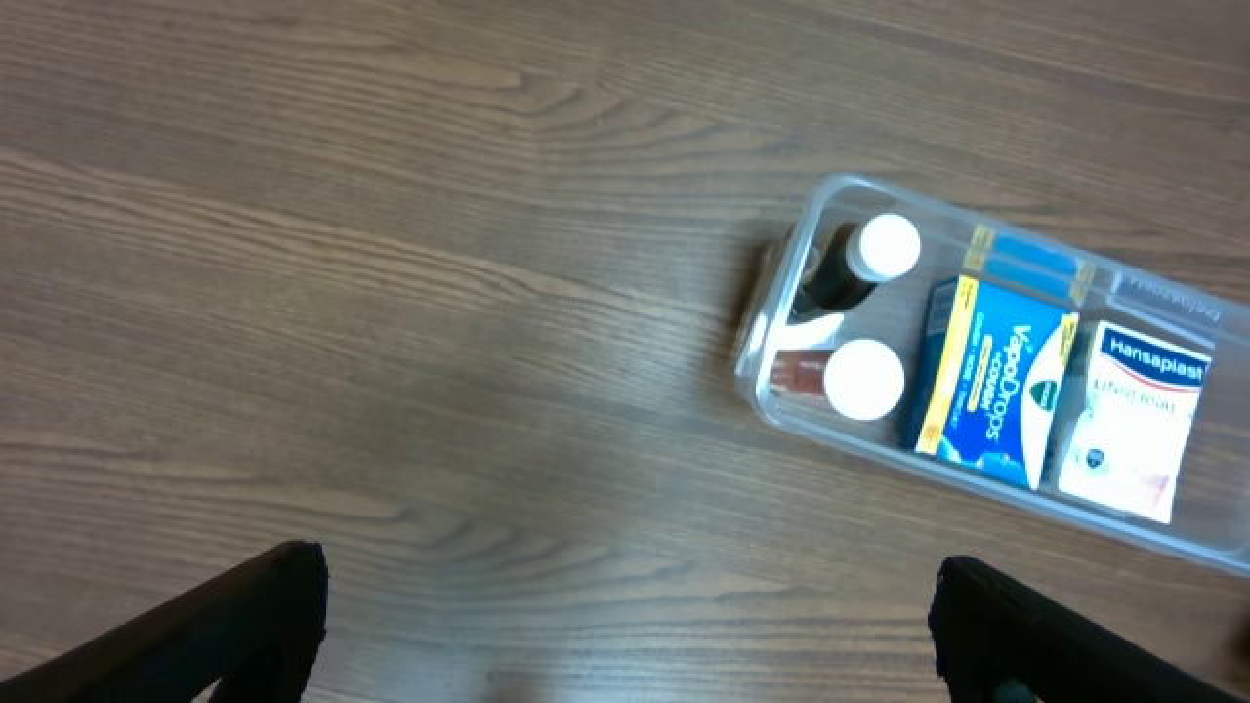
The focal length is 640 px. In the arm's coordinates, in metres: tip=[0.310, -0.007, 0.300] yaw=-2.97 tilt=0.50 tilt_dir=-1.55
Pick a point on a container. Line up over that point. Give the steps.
Container: pixel (973, 245)
Going straight down, the gripper lands at: (585, 424)
Error right in the picture ≈ 0.214 m
Error up in the picture ≈ 0.104 m
Picture right, in the arm's axes = (cos(yaw), sin(yaw)) = (cos(-2.97), sin(-2.97)) = (-0.985, -0.171)
Picture up, in the arm's axes = (-sin(yaw), cos(yaw)) = (0.171, -0.985)
Move = error right · picture right + error up · picture up = 0.214 · (-0.985, -0.171) + 0.104 · (0.171, -0.985) = (-0.193, -0.139) m
New position = tip + move = (0.310, -0.007) + (-0.193, -0.139) = (0.117, -0.146) m
Distance to move = √((-0.193)² + (-0.139)²) = 0.238 m
Lined up before moving (within 0.02 m)? 0.238 ≥ 0.02, so no
